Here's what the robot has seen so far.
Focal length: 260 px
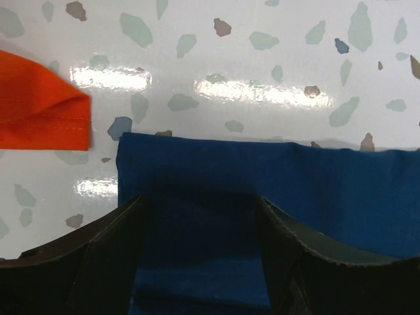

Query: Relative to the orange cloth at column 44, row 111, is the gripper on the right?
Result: Yes
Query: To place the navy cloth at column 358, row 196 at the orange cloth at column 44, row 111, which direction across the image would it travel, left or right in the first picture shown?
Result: Left
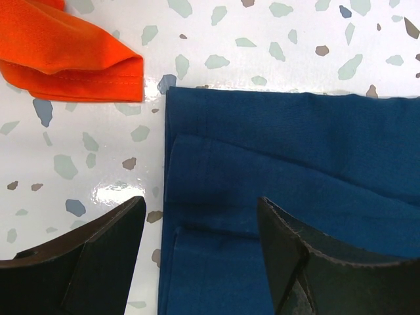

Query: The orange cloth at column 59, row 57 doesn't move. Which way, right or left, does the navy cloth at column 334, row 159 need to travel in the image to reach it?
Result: Left
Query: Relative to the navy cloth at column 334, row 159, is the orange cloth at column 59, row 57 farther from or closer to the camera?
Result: Closer
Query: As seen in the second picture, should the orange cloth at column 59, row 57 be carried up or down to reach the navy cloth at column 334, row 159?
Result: Down
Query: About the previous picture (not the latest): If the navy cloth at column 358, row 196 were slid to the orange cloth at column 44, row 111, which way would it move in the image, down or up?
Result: Up
